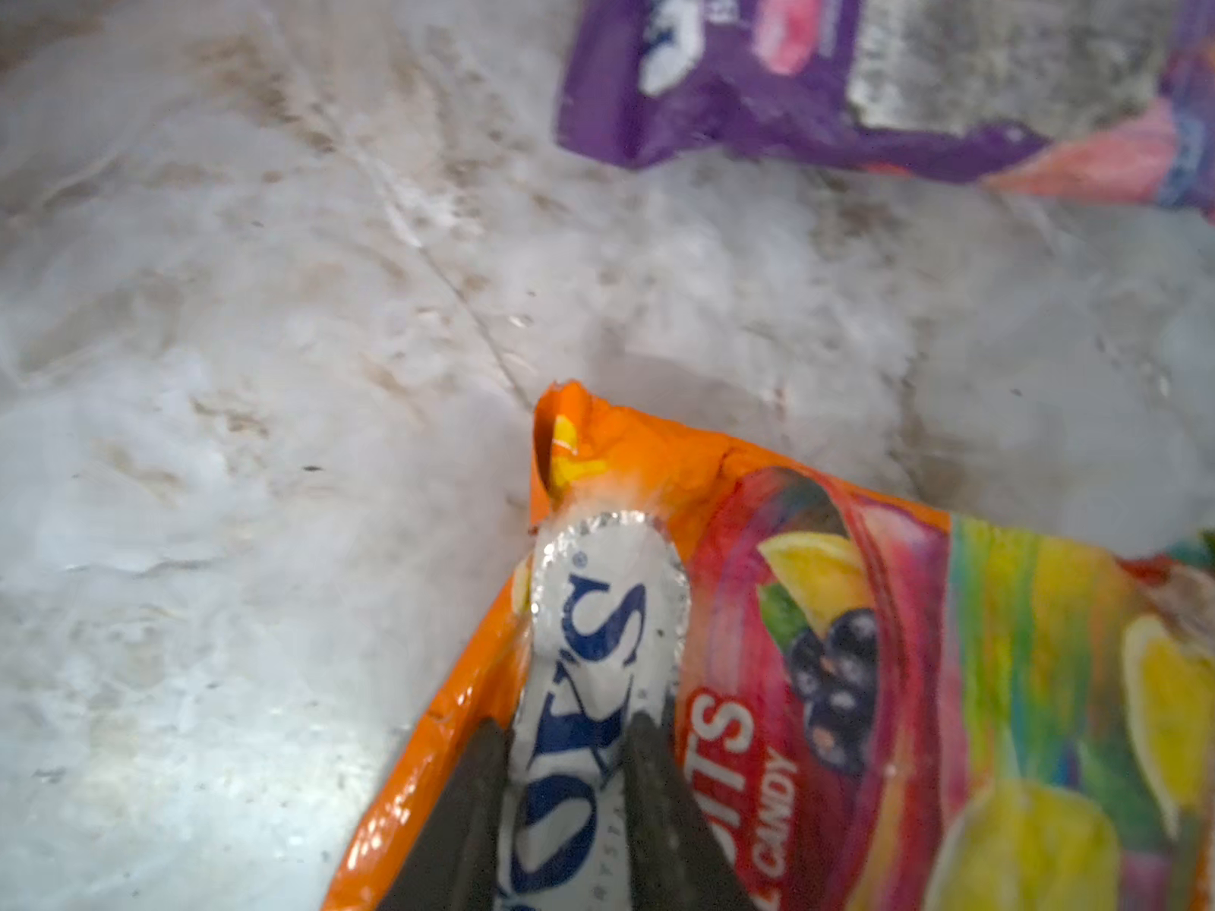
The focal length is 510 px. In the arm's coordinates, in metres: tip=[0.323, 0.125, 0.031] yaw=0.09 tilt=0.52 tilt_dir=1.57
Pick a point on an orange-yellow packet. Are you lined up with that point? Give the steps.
Orange-yellow packet: pixel (958, 707)
Going straight down, the gripper lands at: (560, 743)
Error right in the image ≈ 0.063 m
Error up in the image ≈ 0.011 m
Image right, in the arm's axes = (cos(yaw), sin(yaw)) = (cos(0.09), sin(0.09)) = (0.996, 0.090)
Image up, in the arm's axes = (-sin(yaw), cos(yaw)) = (-0.090, 0.996)
Move = error right × image right + error up × image up = 0.063 × (0.996, 0.090) + 0.011 × (-0.090, 0.996) = (0.062, 0.017) m
New position = tip + move = (0.323, 0.125) + (0.062, 0.017) = (0.385, 0.142) m
Length of the move = √(0.062² + 0.017²) = 0.064 m
Lined up (within 0.02 m)? 0.064 ≥ 0.02, so no
